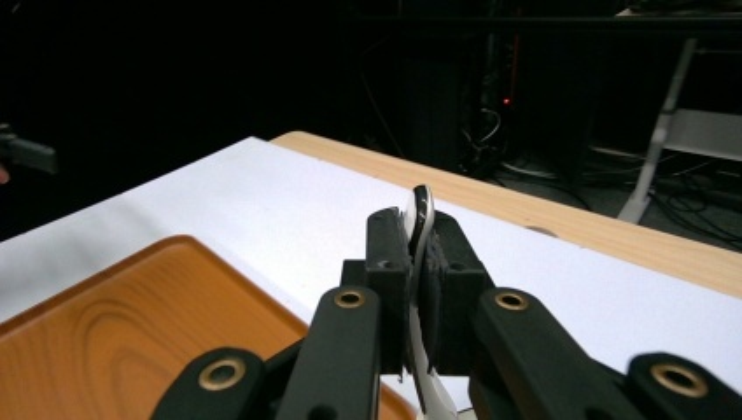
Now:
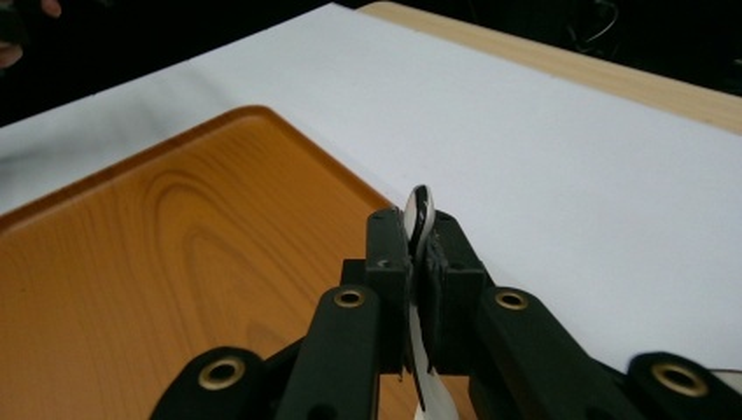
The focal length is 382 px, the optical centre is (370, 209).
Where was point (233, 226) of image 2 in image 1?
[157, 345]
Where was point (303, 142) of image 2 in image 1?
[221, 265]
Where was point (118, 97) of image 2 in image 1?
[50, 233]
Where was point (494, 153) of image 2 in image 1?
hidden
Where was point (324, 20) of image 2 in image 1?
[244, 151]
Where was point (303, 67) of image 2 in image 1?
[225, 196]
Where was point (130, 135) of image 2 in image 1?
[62, 270]
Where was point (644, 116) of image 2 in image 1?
[479, 221]
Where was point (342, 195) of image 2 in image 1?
[251, 307]
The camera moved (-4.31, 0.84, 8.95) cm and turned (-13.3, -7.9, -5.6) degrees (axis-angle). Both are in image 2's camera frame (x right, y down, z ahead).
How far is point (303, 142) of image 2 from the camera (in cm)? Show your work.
Same point in image 1: (221, 265)
Lens distortion: small
Corrected for the turn = (221, 265) rotated by (13.3, 7.9, 5.6) degrees = (279, 164)
Disparity in x = 279 − 303 = -24 px
Pixels from centre = 279 − 370 = -91 px
Depth = (focal length × move right − pixels from centre × move ahead) / disparity = (382 × (-4.31) − (-91) × 8.95) / (-24) = (-1646.42 − (-814.45)) / (-24) = -831.97 / (-24) = 34.7 cm
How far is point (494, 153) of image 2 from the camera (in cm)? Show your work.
Same point in image 1: hidden, so can't triangulate
Depth ≈ 30.6 cm
